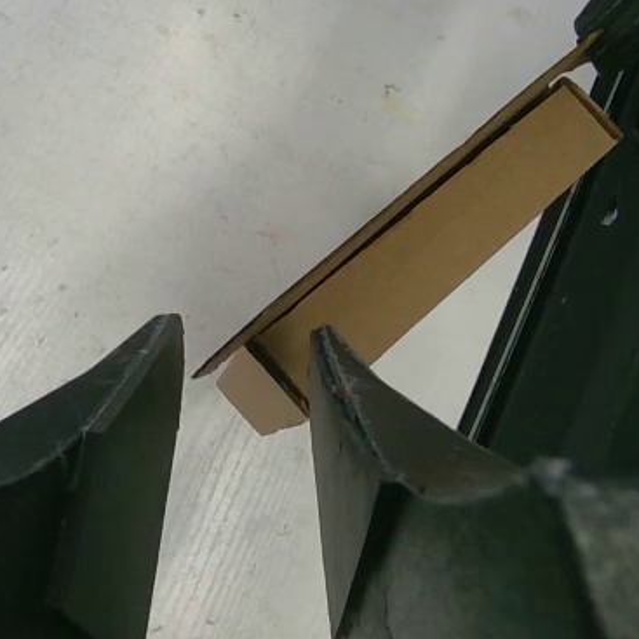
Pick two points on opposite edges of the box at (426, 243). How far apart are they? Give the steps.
Physical size ~ 13.9 cm
Opposite edges: (235, 406), (593, 101)
Size in the image = sqrt((593 - 235)**2 + (406 - 101)**2) = 470 px
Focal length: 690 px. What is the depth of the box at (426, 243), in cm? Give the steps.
Distance from the camera = focal length * physical size / size in the image = 690 * 13.9 / 470 = 20.4 cm
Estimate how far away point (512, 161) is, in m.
0.20
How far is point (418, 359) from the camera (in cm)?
33.0
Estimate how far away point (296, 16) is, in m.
0.34
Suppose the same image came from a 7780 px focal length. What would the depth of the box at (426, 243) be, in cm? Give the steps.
Distance from the camera = focal length * physical size / size in the image = 7780 * 13.9 / 470 = 230.1 cm
